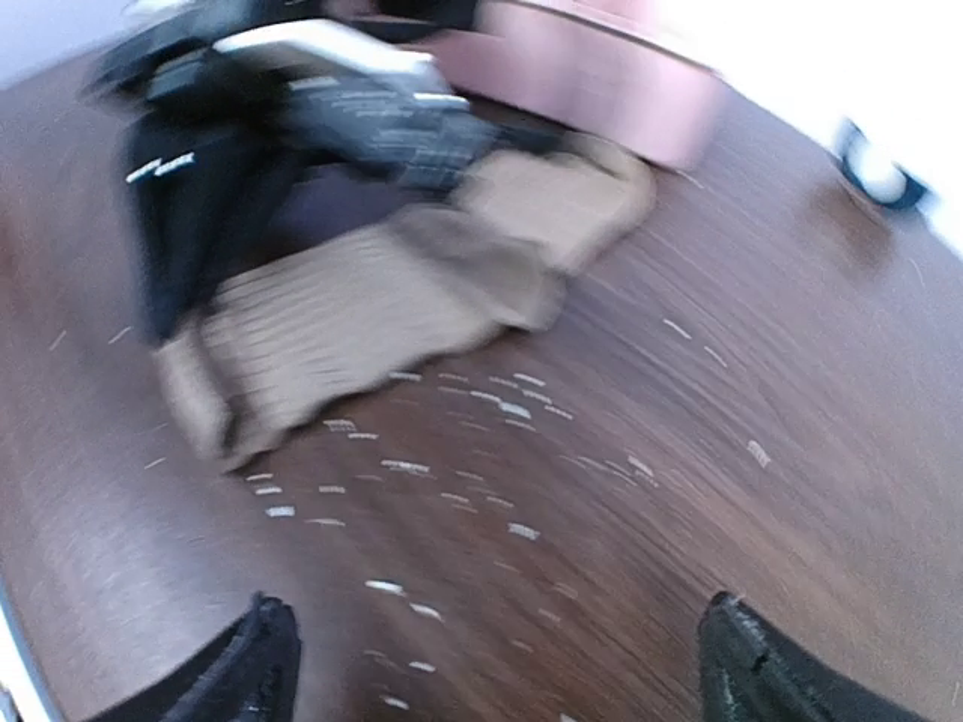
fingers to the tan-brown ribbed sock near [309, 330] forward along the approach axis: 11.4 centimetres.
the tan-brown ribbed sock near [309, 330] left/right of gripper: Left.
